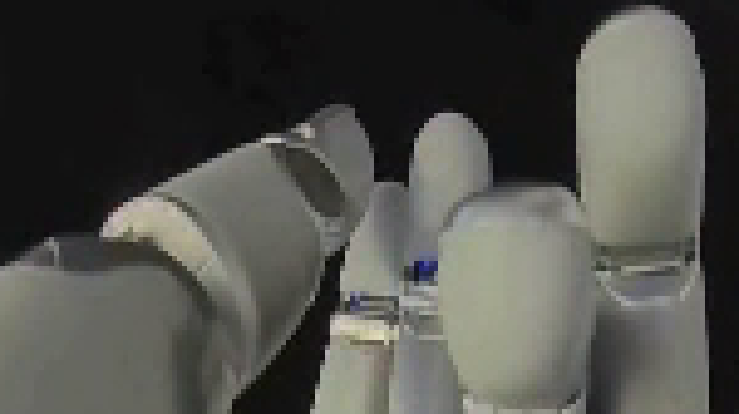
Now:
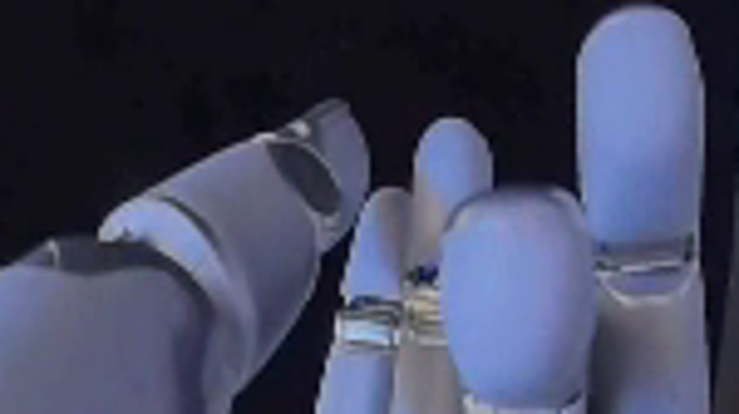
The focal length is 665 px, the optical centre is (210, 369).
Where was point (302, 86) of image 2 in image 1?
[319, 12]
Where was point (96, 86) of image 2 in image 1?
[108, 27]
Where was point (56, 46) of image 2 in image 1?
out of view
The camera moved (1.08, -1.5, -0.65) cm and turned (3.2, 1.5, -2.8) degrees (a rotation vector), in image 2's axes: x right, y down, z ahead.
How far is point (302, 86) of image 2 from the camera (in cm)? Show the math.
Match in image 1: (319, 12)
Lens distortion: too large to triangulate
Depth by eye ≈ 66.5 cm
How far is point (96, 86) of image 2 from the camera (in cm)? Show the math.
Match in image 1: (108, 27)
Lens distortion: too large to triangulate
Depth by eye ≈ 72.5 cm
